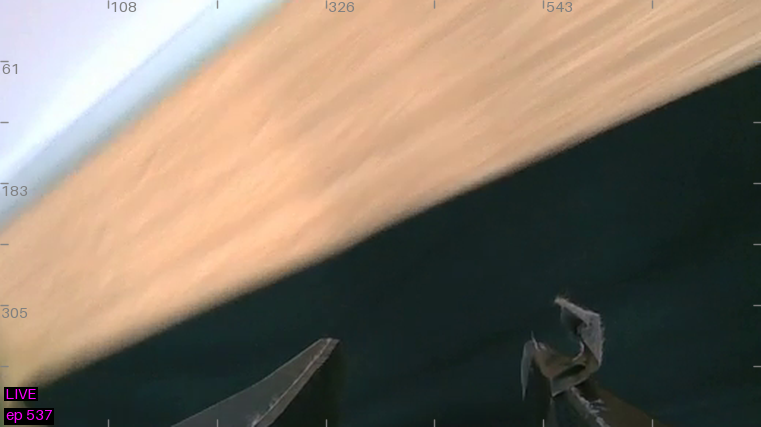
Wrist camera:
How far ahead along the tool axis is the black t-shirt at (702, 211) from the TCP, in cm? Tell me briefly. 11 centimetres forward.
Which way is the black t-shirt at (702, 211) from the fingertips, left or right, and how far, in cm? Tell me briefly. That's 12 centimetres to the right.
